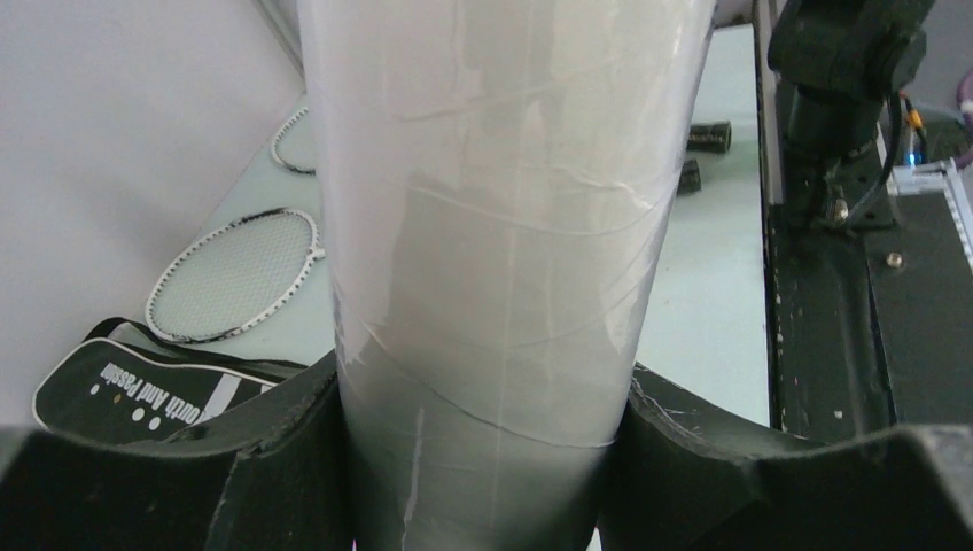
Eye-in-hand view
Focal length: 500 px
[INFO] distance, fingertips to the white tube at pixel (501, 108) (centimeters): 10.0
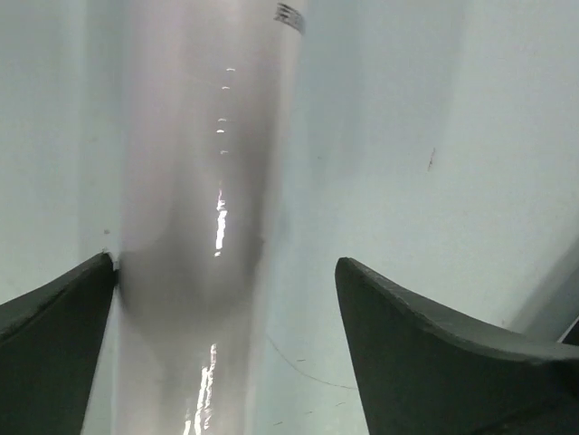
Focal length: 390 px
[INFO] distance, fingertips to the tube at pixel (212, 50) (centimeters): 7.6
